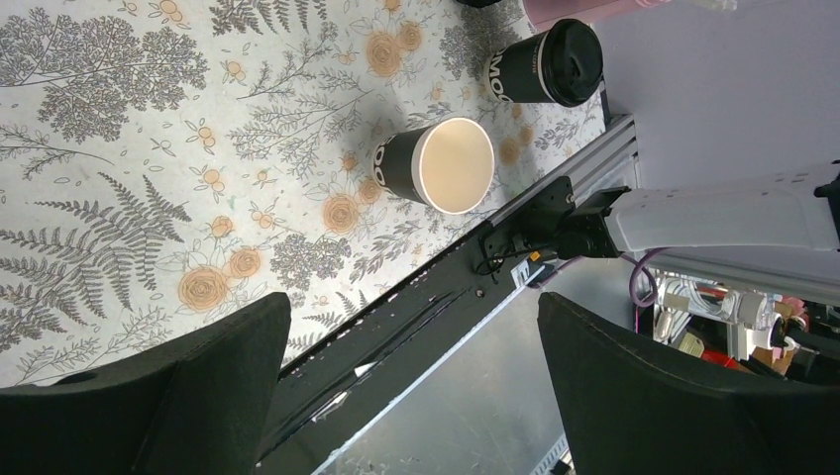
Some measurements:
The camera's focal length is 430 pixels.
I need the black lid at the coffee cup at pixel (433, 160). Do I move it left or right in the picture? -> left
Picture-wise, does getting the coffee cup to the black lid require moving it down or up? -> up
